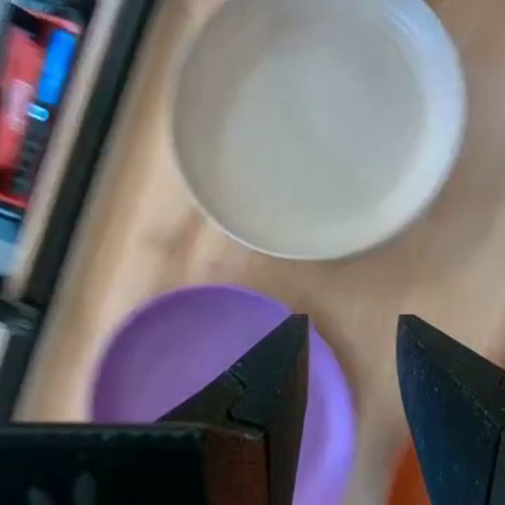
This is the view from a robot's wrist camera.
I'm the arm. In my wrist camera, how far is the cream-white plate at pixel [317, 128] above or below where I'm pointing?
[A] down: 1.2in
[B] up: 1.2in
B
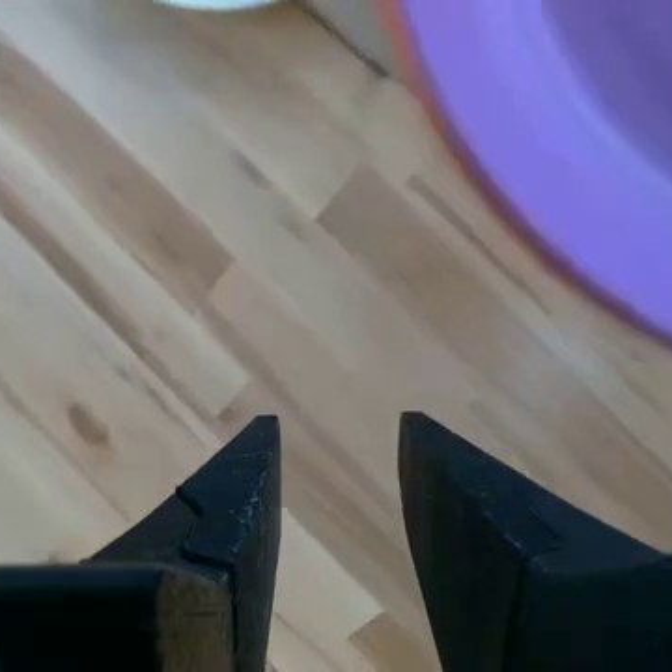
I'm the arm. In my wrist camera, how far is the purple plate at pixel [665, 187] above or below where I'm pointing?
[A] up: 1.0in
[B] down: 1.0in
A
